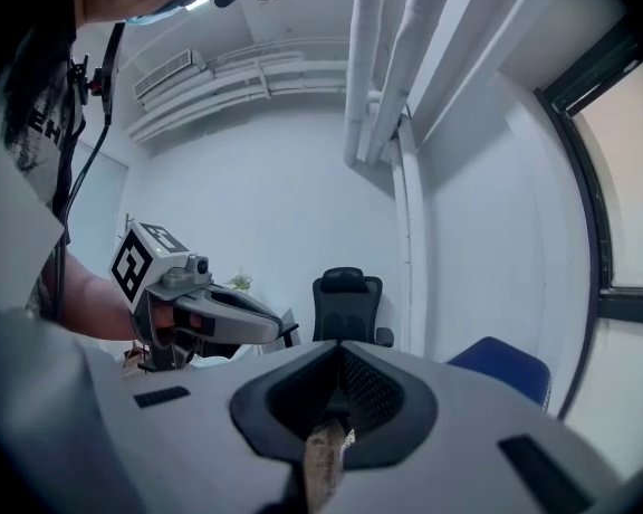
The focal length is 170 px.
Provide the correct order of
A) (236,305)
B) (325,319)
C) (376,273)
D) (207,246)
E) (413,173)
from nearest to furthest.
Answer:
(236,305) → (413,173) → (325,319) → (376,273) → (207,246)

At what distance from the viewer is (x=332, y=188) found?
4.711 feet

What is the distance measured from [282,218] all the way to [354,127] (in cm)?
90.7

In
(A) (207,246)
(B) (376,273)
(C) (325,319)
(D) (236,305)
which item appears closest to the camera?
(D) (236,305)

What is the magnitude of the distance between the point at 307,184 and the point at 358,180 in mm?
462

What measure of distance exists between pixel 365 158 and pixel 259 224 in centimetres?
112.1

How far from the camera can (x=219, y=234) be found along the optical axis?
1507mm

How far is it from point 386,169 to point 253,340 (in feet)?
5.524

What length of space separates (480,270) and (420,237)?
34.7 centimetres

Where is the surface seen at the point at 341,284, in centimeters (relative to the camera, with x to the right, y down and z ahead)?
(14.0, 19.8, 119.9)

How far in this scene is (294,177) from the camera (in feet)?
4.838

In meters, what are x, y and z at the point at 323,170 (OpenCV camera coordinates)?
(0.006, -0.793, 1.454)

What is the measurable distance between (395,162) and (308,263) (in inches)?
40.04

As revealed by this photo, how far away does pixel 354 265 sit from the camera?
1380 millimetres

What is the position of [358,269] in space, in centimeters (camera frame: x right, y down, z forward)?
(26.3, 9.0, 116.1)

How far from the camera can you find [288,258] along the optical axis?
1429 mm

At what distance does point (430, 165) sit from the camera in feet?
3.049

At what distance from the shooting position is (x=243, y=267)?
1.461 metres

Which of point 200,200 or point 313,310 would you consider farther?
point 200,200

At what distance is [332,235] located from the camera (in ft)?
4.627

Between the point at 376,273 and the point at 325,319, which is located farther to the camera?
the point at 376,273

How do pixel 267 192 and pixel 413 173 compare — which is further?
pixel 267 192

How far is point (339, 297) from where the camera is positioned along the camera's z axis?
1.209 metres
